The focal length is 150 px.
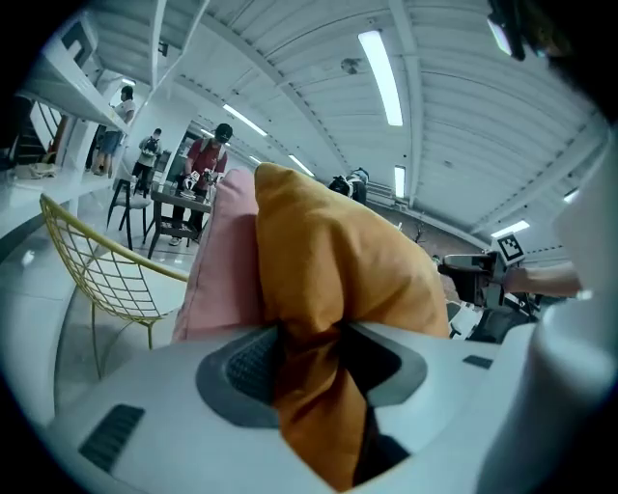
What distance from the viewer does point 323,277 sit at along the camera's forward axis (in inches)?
3.53

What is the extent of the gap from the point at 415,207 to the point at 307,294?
4852 millimetres

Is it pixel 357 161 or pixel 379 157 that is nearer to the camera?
pixel 379 157

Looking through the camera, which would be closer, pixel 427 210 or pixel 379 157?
pixel 379 157

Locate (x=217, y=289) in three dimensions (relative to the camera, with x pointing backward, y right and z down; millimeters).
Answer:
(-92, -65, 29)

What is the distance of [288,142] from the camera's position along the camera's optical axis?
12.083 ft

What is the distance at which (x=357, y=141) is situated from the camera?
2517 mm

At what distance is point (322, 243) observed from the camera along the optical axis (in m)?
0.09

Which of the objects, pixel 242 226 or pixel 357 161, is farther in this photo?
pixel 357 161

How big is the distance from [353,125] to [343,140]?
58.3 cm

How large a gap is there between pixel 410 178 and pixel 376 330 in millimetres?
3639

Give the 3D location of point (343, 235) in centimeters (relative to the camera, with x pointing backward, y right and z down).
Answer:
(-9.3, 2.2, -0.8)

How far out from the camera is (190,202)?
955 mm

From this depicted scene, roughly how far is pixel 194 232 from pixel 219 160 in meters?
0.91

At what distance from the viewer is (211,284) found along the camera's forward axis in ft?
0.30

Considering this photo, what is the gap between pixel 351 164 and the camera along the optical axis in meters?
3.58

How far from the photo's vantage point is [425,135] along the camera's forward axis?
4.939 ft
